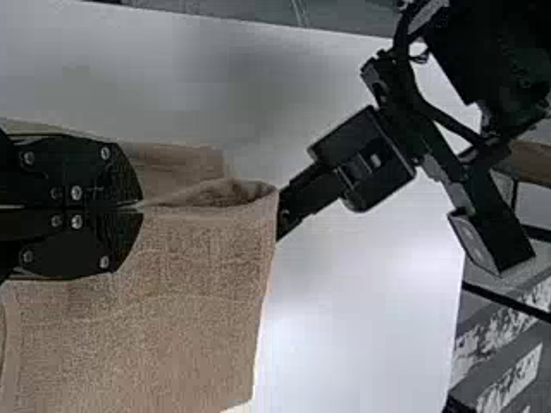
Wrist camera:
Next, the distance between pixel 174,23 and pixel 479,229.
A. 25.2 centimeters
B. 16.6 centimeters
A
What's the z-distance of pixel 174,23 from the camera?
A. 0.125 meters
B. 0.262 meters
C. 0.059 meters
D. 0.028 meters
B
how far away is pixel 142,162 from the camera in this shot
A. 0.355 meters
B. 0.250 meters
B
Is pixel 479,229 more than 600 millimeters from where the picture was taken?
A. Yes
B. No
B
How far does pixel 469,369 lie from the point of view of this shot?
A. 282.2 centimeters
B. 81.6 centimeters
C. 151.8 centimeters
A
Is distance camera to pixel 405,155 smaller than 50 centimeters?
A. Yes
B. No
A
